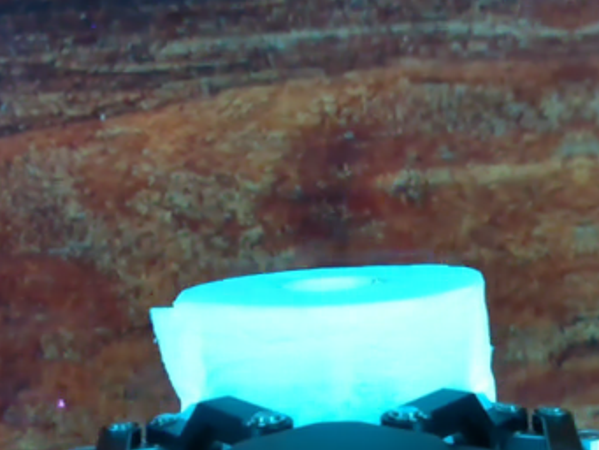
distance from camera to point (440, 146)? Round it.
Somewhere near 36cm.
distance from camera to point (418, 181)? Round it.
36cm.
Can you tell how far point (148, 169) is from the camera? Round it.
Its depth is about 37cm.
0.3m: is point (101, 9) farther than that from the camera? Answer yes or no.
Yes
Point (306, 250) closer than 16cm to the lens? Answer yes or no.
No
